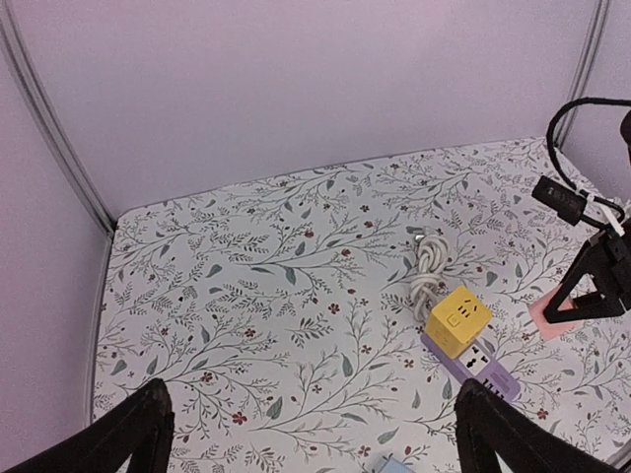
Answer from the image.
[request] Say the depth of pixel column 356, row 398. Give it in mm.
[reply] 396 mm.
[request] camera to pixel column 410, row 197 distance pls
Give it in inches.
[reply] 24.8 in.
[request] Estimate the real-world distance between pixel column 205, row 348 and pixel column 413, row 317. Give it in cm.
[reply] 30.7 cm.
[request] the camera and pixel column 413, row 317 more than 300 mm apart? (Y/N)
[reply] Y.
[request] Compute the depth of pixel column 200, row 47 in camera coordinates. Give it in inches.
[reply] 18.3 in.
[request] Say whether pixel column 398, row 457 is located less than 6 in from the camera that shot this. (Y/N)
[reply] N.
